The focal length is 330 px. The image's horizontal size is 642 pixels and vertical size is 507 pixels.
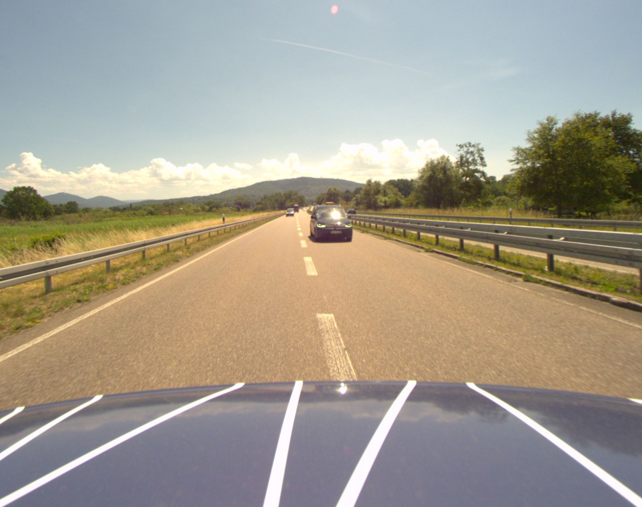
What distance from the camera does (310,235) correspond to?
67.4 ft

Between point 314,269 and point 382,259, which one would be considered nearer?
point 314,269

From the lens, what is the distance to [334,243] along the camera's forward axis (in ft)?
52.2

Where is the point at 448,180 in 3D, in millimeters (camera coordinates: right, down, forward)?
(23004, -13660, 62000)

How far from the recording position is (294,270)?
30.4 feet

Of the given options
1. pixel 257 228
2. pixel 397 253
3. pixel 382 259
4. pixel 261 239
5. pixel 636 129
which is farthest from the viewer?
pixel 636 129

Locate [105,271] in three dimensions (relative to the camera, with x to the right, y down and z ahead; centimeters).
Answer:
(-621, 53, 927)

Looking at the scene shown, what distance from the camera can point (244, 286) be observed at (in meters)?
7.43

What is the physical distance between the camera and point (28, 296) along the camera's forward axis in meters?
6.68

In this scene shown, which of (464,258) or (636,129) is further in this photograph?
(636,129)

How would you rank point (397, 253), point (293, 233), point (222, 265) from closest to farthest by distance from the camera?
point (222, 265) < point (397, 253) < point (293, 233)

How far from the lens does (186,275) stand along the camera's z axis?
874cm

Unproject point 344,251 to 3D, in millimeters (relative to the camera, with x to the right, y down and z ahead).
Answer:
(839, -124, 13056)

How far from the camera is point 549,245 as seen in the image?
7852 millimetres

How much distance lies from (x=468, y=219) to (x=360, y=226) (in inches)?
554

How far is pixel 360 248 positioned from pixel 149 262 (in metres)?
7.92

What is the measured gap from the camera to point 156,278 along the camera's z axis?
8.29m

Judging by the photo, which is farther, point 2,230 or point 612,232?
point 2,230

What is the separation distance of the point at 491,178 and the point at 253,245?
73.1m

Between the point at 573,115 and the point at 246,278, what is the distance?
119ft

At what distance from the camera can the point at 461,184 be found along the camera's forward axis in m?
70.8

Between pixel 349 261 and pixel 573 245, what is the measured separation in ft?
17.9

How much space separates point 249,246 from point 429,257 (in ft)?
25.6
